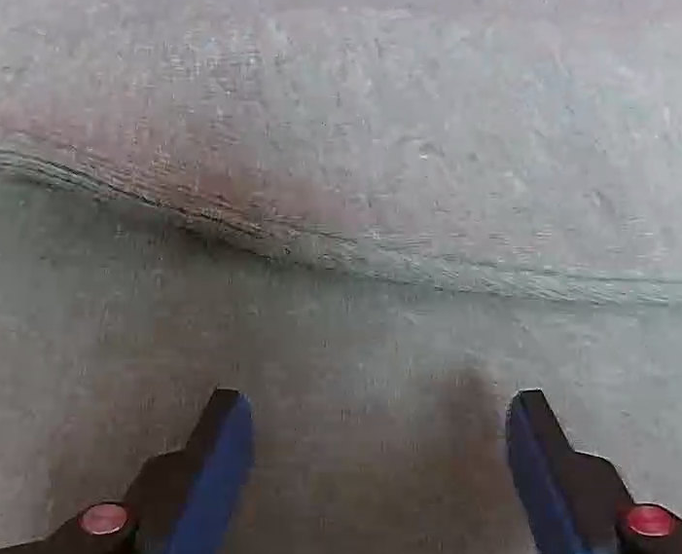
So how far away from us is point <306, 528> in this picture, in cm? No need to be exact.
Maybe 12 centimetres.
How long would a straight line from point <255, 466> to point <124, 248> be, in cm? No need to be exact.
They're about 6 centimetres apart.
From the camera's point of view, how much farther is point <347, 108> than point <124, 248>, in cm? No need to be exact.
Something like 3 centimetres.
